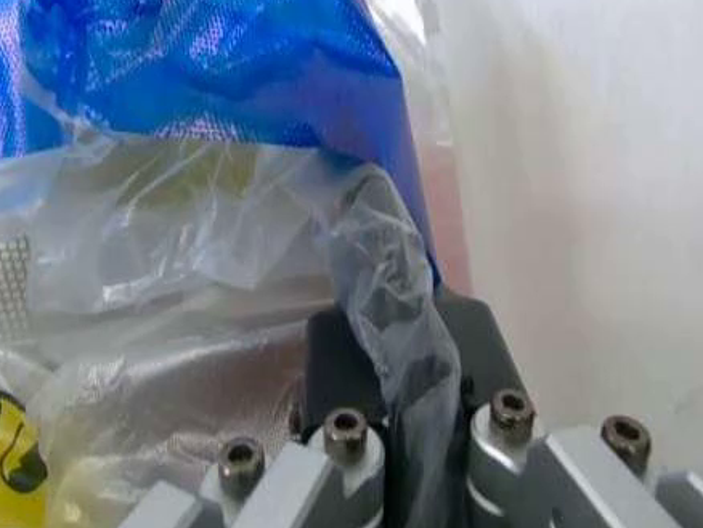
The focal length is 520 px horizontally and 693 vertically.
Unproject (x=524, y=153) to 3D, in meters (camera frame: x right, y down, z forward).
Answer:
(0.117, -0.056, 0.361)

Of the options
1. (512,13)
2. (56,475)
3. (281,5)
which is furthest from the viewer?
(512,13)

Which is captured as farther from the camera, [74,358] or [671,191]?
[671,191]

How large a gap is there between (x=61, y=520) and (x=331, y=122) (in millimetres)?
128

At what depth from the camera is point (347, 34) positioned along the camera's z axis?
0.108 meters

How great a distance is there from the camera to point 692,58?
13.72 inches

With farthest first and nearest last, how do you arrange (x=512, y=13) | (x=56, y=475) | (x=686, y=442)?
(x=686, y=442) → (x=512, y=13) → (x=56, y=475)

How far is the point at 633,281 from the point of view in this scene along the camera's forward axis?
0.387 metres

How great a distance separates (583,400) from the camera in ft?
1.347

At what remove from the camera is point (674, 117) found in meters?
0.358

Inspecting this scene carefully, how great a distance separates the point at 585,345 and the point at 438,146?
19.0 cm

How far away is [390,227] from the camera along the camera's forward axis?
110 millimetres

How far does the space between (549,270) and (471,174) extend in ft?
0.268

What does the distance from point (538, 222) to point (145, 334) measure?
29.4cm

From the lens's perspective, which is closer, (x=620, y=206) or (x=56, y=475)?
(x=56, y=475)

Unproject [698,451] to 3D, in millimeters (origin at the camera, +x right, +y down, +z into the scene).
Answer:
(280, 114, 425)

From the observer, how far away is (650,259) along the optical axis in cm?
38.3

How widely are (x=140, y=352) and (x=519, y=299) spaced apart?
29.7 cm

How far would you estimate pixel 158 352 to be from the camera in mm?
156

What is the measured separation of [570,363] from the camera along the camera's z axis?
0.402 meters

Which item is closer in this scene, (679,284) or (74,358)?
(74,358)

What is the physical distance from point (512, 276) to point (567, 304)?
4.5cm

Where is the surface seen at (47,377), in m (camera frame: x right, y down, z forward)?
(-0.102, 0.029, 0.169)
